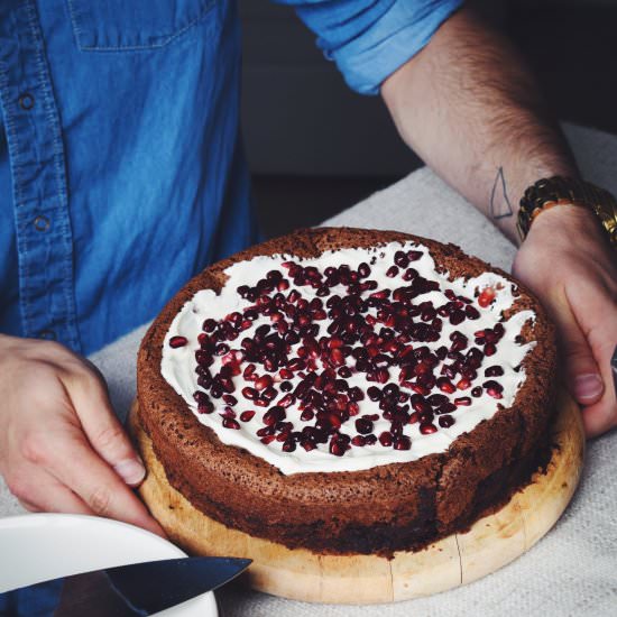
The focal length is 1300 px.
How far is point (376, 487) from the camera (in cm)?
68.2
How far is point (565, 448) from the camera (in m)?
0.746
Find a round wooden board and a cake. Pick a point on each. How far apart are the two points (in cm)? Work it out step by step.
Round wooden board: pixel (371, 568), depth: about 69.3 cm
Cake: pixel (350, 389), depth: about 73.4 cm
Difference across the image: about 9.3 cm
Depth difference = 73.4 - 69.3 = 4.1 cm
Distance = sqrt(difference across the image^2 + depth difference^2) = sqrt(9.3^2 + 4.1^2) = 10.2 cm
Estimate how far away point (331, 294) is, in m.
0.820
